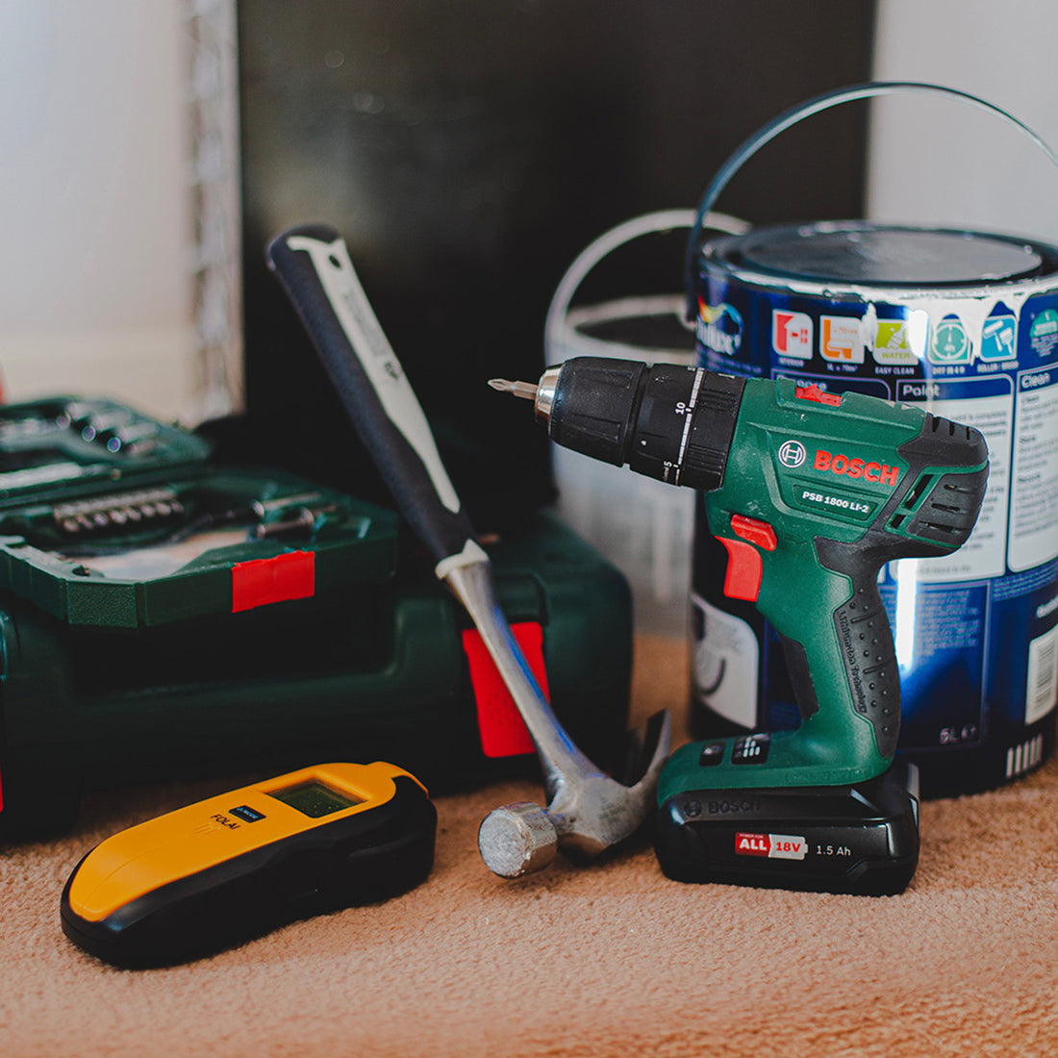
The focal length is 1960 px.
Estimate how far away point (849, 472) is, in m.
0.758
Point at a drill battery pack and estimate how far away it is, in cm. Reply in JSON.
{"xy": [796, 835], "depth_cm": 79.1}
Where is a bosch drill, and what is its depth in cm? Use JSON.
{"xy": [804, 581], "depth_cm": 78.7}
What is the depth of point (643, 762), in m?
0.863
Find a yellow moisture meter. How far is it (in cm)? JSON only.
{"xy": [252, 864], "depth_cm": 75.0}
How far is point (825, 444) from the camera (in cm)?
76.0
